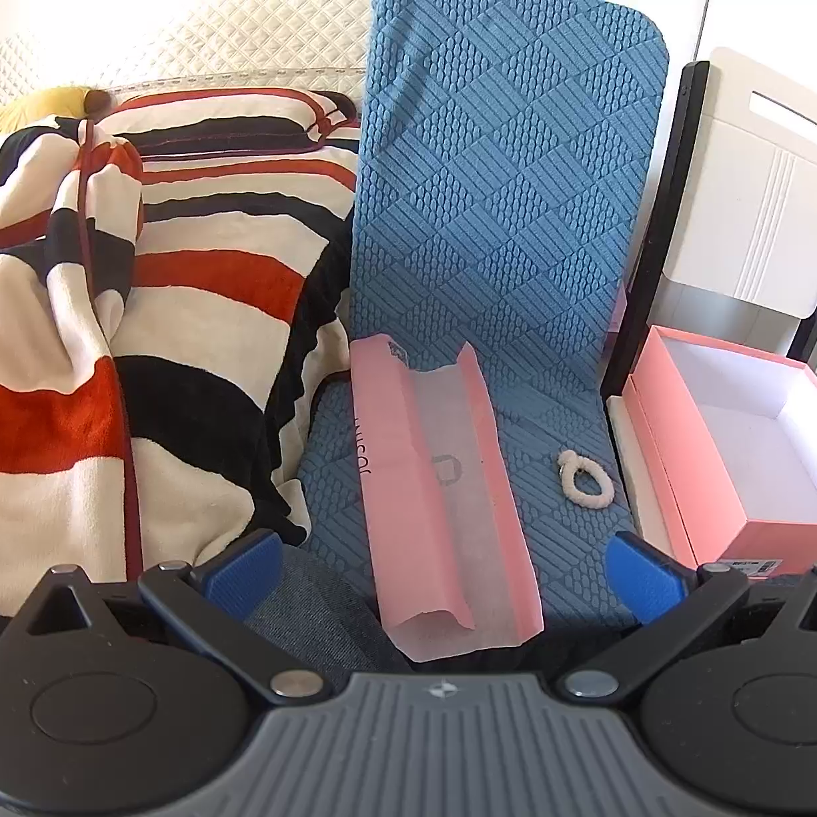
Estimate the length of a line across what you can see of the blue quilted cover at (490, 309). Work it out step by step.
Actual span ≈ 35.3 cm
Endpoints: (353, 301), (608, 317)
Span in the image = sqrt((608 - 353)^2 + (317 - 301)^2) = 256 px
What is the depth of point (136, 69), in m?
1.09
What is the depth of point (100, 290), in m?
0.39
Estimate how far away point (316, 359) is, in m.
0.59
